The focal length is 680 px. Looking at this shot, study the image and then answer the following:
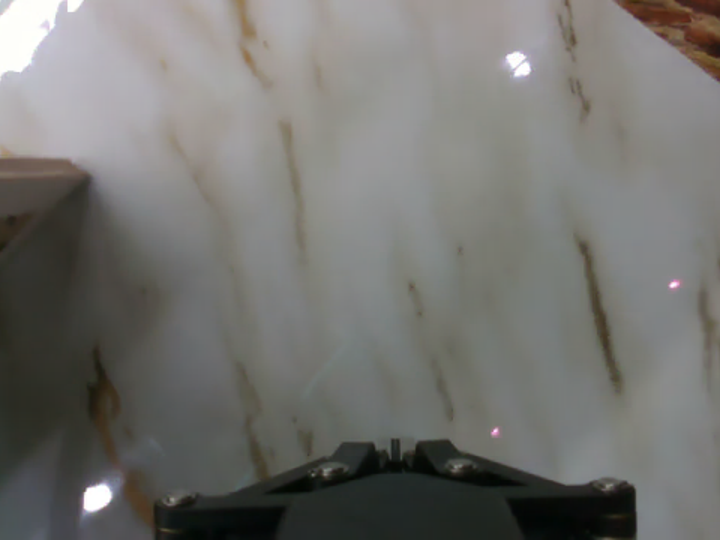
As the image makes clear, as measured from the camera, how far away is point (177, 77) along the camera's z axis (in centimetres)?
38.7

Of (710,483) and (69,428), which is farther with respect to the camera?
(69,428)

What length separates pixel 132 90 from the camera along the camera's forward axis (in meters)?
0.389

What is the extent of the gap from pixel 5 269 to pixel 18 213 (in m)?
0.066

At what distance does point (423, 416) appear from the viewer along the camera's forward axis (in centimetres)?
37.2

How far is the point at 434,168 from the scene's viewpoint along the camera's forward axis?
0.375 metres

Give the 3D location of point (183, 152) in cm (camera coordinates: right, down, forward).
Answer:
(-9.8, -6.6, 38.6)

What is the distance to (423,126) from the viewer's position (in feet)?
1.232

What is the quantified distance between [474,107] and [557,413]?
175 mm

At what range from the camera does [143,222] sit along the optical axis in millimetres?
387

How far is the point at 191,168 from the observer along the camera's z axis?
0.386 meters

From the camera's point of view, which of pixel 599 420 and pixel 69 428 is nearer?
pixel 599 420

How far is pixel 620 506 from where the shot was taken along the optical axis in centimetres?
11.3

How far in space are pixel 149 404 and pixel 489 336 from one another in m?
0.191

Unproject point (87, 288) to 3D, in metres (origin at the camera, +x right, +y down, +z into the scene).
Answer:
(-0.150, 0.010, 0.389)

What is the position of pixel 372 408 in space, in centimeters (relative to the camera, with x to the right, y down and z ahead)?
(0.7, 7.6, 37.4)

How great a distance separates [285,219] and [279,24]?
0.109 meters

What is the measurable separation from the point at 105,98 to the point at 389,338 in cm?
20.7

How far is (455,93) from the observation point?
0.374 metres

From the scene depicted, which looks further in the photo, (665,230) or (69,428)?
(69,428)

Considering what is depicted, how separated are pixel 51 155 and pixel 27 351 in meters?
0.110
